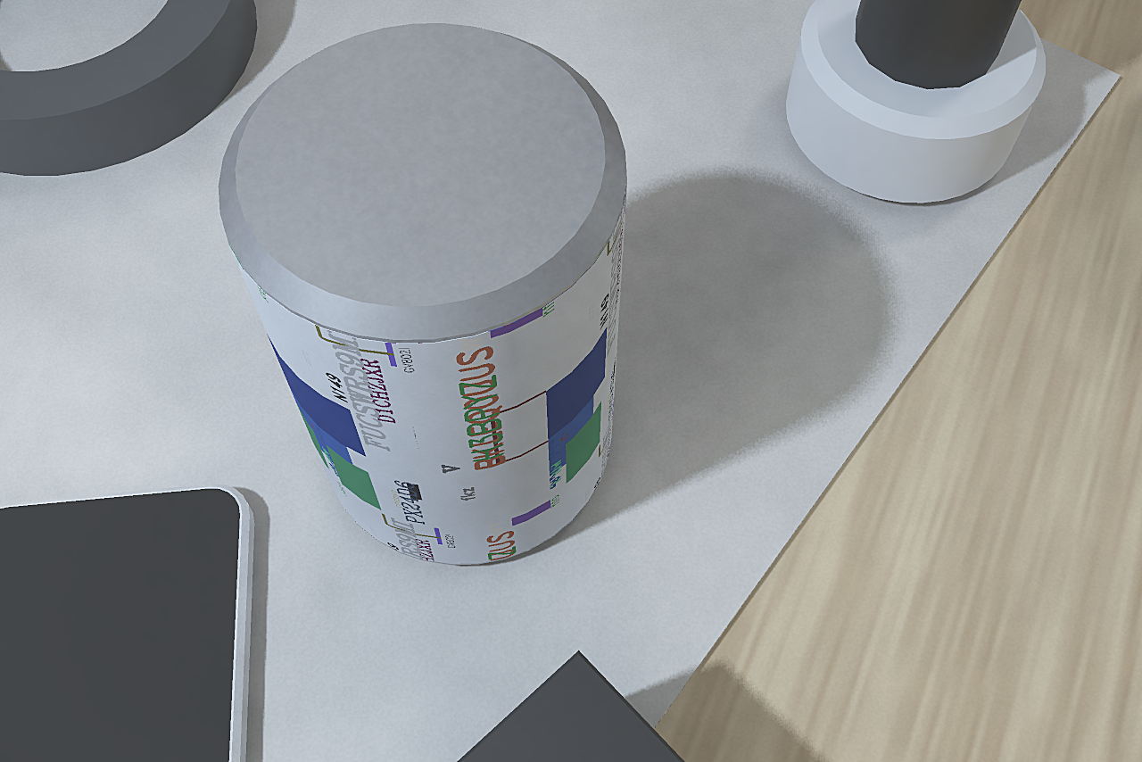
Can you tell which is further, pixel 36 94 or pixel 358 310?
pixel 36 94

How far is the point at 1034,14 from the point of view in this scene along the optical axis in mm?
384

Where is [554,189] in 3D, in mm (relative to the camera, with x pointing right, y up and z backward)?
(-3, 34, -203)

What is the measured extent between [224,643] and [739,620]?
0.397 feet

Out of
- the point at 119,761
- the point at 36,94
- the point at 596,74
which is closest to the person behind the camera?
the point at 119,761

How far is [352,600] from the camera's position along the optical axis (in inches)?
11.03

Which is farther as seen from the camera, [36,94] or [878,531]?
[36,94]

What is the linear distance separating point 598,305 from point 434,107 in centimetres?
4.7

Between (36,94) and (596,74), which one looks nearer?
(36,94)

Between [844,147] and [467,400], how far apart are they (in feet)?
0.548

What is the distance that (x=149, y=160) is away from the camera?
35.0cm

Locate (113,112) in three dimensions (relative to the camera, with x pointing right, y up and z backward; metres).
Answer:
(-0.132, 0.077, -0.334)

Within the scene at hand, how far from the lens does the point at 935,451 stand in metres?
0.303

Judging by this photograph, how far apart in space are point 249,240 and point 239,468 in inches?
4.47

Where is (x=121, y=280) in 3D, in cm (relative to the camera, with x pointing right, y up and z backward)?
(-12.7, 2.8, -32.8)

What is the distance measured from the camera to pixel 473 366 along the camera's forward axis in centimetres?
20.2

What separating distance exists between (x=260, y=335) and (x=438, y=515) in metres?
0.095

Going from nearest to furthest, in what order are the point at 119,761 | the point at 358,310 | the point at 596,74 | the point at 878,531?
the point at 358,310 < the point at 119,761 < the point at 878,531 < the point at 596,74

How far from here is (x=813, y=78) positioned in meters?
0.324

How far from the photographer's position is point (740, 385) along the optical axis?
1.017 feet

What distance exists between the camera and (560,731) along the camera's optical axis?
0.706 feet

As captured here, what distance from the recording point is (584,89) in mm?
216

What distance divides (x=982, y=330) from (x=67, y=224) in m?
0.264
